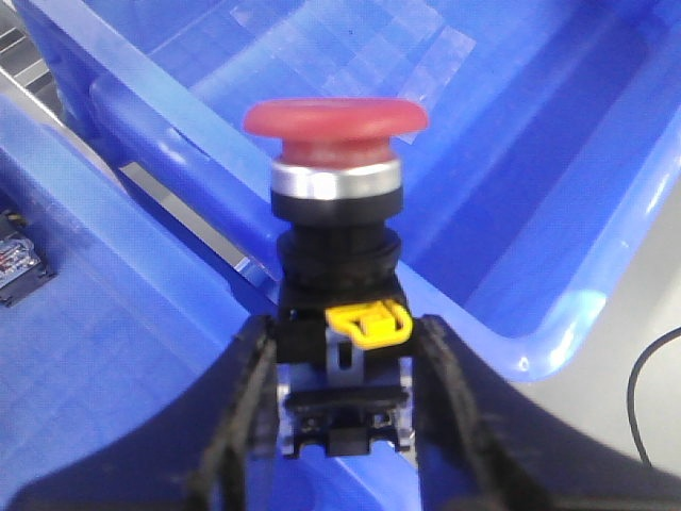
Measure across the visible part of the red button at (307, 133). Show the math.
Actual size ≈ 3.2 cm
Edge pixels: (253, 133), (402, 133)
Size in the image = 402 − 253 = 149 px
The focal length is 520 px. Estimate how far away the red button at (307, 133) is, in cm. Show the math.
Depth = focal length × actual size / size in the image = 520 × 3.2 / 149 = 11.2 cm
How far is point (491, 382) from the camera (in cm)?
8.7
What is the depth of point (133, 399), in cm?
29.3
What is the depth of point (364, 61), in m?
0.426
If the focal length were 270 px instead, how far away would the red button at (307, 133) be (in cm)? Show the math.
Depth = focal length × actual size / size in the image = 270 × 3.2 / 149 = 5.8 cm
